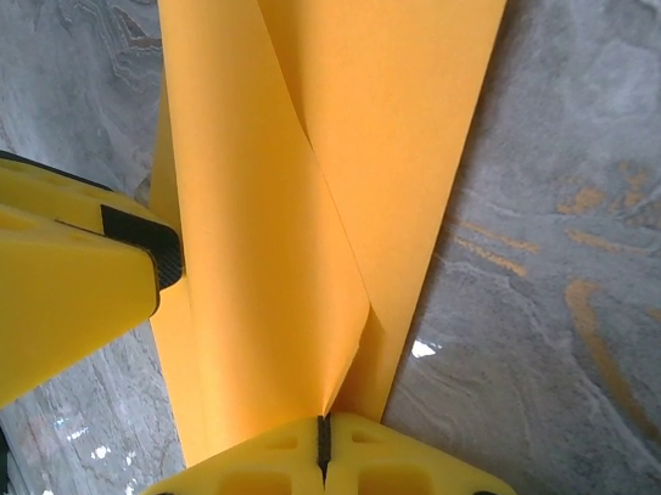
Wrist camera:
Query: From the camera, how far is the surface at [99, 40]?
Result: 6.0 in
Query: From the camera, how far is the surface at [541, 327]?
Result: 2.6 in
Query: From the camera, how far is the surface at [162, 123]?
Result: 5.1 in
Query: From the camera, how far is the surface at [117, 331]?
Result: 3.8 in
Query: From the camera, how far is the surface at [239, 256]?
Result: 3.8 in
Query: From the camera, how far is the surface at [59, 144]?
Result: 7.4 in
